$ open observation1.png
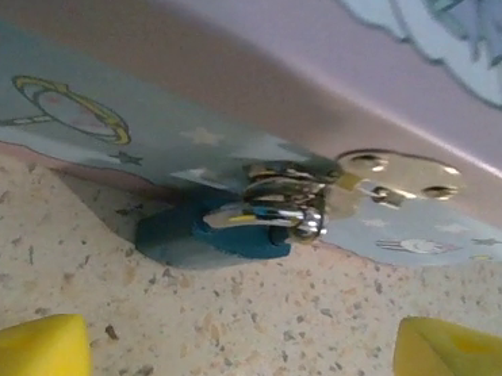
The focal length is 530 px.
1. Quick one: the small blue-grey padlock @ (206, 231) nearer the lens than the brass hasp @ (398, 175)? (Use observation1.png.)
No.
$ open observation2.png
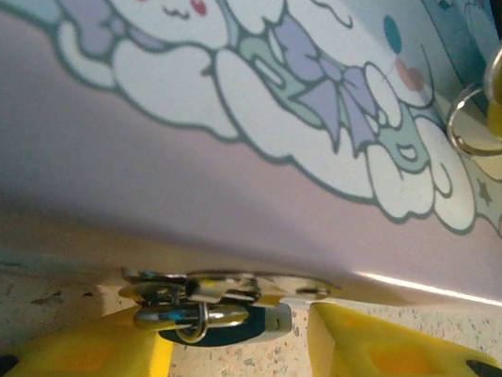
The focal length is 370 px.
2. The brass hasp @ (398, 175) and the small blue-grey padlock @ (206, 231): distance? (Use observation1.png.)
approx 38 mm
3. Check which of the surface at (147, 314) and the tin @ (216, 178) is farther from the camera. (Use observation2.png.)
The surface at (147, 314) sits farther back.
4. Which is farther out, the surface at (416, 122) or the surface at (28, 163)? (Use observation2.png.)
The surface at (416, 122), by depth.
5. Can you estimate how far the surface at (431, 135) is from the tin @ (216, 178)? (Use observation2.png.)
Around 46 mm, point to point.
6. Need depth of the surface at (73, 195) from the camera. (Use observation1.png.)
Its depth is about 112 mm.
